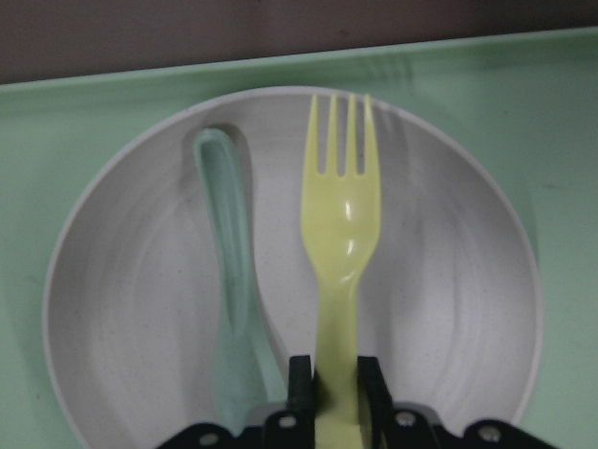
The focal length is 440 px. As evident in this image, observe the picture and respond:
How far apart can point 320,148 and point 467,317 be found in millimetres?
101

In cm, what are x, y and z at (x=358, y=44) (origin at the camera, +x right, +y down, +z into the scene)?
(2.5, -7.6, 18.6)

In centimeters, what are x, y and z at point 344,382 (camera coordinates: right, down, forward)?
(1.6, 5.4, 15.2)

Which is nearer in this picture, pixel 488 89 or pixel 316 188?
pixel 316 188

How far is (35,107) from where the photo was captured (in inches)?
7.33

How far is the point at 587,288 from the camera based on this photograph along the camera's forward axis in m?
0.202

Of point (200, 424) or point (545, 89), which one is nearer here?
point (200, 424)

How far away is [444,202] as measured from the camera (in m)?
0.187

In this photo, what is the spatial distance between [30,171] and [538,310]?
22.1 cm

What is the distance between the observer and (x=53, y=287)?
0.178 metres

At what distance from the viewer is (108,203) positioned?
0.179 metres

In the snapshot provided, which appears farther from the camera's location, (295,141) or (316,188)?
(295,141)

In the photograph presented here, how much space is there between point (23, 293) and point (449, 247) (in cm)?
19.2

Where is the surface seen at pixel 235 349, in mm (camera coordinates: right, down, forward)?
(-29, 56, 199)

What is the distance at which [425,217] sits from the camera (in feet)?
0.630

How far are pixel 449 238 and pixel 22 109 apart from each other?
7.46 inches

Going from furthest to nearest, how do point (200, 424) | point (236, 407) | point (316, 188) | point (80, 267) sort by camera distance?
point (236, 407)
point (80, 267)
point (316, 188)
point (200, 424)

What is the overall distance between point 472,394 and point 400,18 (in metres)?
0.170

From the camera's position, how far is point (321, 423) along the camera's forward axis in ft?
0.491

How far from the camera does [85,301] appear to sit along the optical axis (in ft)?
0.622

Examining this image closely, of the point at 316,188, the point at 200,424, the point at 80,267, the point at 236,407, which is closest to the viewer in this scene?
the point at 200,424

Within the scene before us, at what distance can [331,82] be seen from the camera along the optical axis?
0.187 m

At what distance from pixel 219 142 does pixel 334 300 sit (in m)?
0.078
